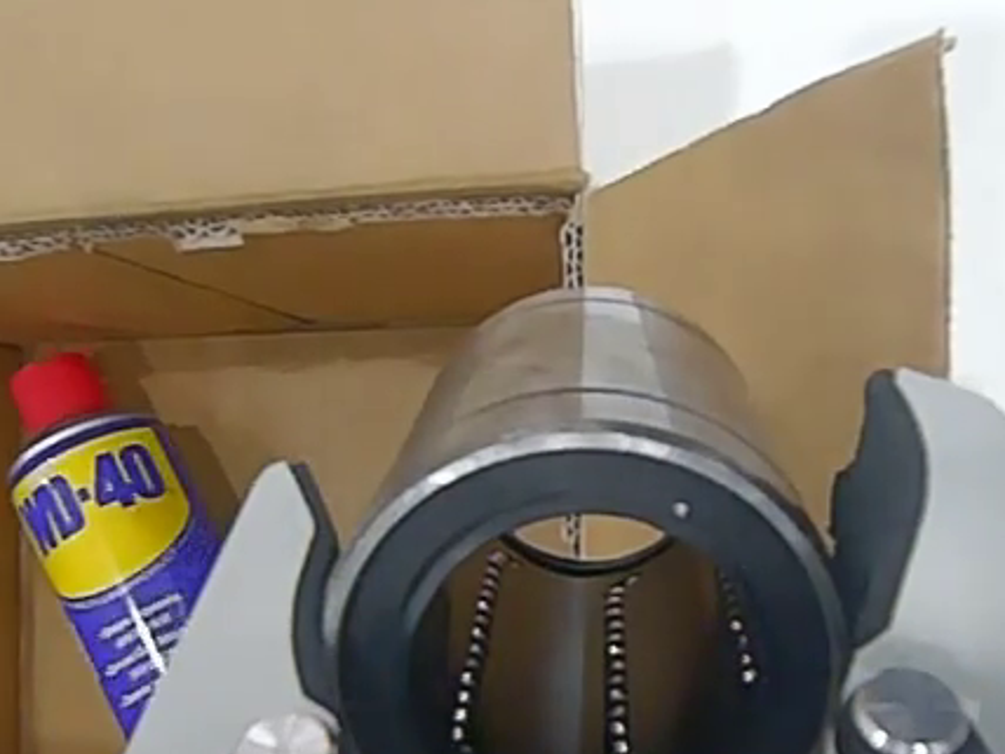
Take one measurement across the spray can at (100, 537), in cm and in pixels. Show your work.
Real size ~ 5.8 cm
Edges: (43, 567), (190, 493)
Size in pixels = sqrt((190 - 43)**2 + (567 - 493)**2) = 165 px
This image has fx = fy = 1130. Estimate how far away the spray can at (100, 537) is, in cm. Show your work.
Distance = focal length * real size / size in pixels = 1130 * 5.8 / 165 = 39.7 cm
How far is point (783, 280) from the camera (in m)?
0.202
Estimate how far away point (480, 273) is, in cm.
36.3
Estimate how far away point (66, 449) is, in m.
0.410
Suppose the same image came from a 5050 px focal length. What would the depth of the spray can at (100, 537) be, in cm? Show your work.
Distance = focal length * real size / size in pixels = 5050 * 5.8 / 165 = 177.5 cm
